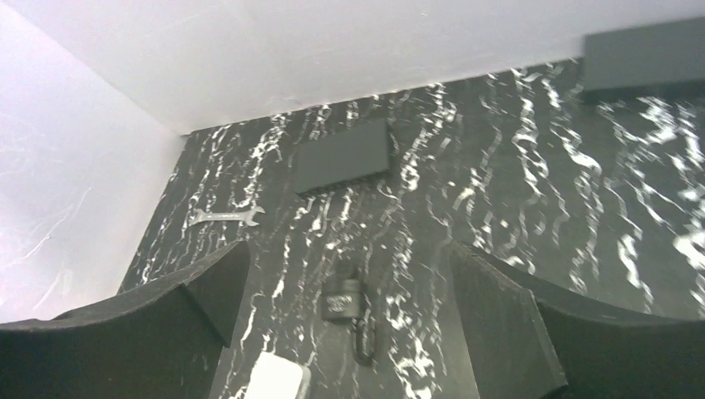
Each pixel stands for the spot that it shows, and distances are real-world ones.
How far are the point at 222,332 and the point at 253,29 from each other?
22.49 inches

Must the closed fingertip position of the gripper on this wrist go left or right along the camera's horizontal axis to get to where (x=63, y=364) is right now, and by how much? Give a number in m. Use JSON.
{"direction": "left", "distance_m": 0.037}

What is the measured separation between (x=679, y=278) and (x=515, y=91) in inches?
12.02

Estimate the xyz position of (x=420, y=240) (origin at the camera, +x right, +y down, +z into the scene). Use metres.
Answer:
(0.088, 0.049, 0.472)

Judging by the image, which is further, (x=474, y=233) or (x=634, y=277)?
(x=474, y=233)

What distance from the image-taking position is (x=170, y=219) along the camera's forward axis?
72.7 centimetres

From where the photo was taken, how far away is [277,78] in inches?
26.09

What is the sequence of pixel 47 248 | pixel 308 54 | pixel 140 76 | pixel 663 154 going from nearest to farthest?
pixel 663 154 → pixel 308 54 → pixel 47 248 → pixel 140 76

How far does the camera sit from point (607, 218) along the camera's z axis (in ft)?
1.280

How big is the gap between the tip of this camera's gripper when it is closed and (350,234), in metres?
0.376

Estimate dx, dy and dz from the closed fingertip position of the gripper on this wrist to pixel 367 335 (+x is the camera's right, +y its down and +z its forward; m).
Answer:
(0.026, 0.144, 0.291)

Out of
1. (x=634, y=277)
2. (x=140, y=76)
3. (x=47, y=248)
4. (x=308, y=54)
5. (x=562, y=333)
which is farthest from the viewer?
(x=140, y=76)

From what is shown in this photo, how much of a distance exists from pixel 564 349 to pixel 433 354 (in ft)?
1.186

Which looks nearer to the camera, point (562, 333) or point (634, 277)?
point (562, 333)

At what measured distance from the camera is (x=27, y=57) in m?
0.630

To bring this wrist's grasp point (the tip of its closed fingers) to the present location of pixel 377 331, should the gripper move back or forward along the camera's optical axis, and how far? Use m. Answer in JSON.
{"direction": "forward", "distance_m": 0.290}

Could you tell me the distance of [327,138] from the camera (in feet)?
1.994

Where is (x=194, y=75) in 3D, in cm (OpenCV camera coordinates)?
(-30.8, -24.8, 69.4)

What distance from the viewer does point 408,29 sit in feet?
1.728

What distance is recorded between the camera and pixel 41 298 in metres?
0.634

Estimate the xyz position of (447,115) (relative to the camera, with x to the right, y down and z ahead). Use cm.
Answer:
(14.5, -13.4, 55.2)

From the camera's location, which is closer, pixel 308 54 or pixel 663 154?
pixel 663 154

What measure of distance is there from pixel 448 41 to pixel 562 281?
1.201 ft

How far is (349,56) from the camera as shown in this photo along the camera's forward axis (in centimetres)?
59.0

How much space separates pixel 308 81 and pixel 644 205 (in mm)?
528

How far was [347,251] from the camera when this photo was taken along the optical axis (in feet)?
1.680

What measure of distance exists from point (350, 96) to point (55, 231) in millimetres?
599
